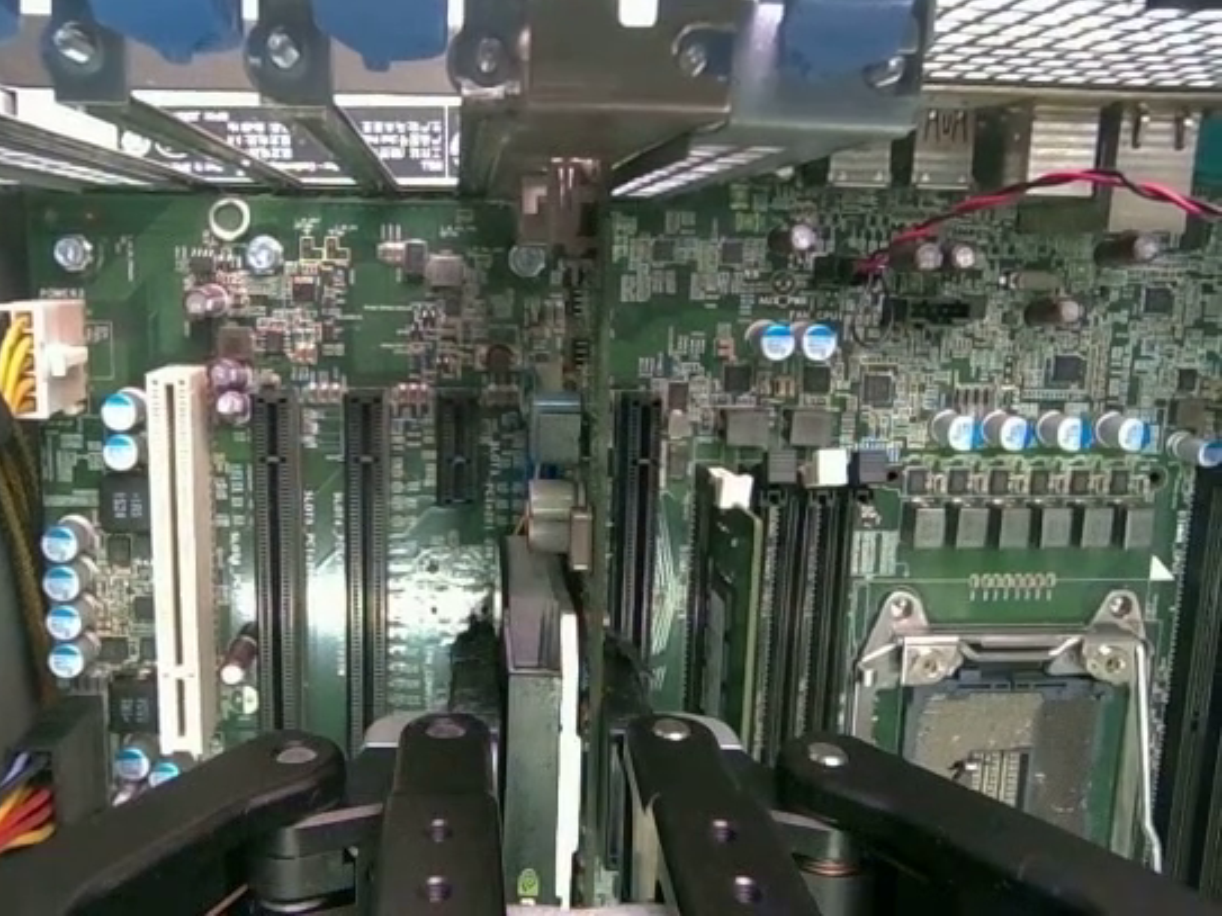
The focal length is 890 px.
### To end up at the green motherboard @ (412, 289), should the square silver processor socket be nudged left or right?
left

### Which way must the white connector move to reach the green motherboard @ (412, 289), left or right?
right

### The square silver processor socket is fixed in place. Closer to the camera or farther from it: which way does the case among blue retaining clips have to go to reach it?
farther

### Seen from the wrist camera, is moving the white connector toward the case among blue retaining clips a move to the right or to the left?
right

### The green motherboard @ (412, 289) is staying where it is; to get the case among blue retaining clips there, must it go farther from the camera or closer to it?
farther

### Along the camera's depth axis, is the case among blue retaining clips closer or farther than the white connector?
closer

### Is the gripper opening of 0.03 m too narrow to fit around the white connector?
no

